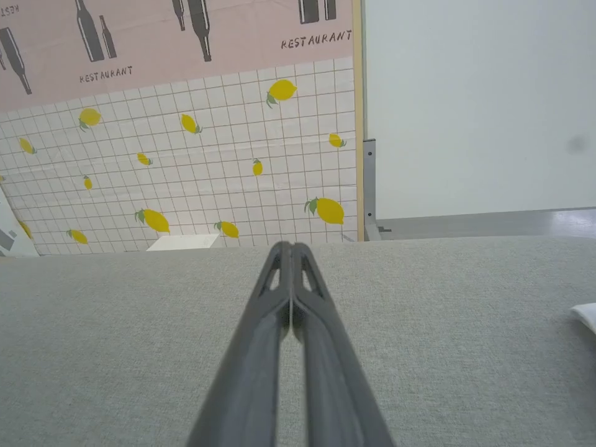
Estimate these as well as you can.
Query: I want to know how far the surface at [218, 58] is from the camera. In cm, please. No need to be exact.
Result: 79cm.
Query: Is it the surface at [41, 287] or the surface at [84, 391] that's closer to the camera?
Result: The surface at [84, 391].
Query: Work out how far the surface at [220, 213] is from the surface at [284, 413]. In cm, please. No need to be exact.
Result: 85cm.
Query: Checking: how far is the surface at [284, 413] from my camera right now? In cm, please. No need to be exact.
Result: 20cm.
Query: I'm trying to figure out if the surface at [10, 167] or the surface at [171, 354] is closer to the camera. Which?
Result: The surface at [171, 354].
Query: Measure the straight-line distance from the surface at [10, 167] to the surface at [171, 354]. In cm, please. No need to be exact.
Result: 121cm.
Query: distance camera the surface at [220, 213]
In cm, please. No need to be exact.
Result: 100cm.
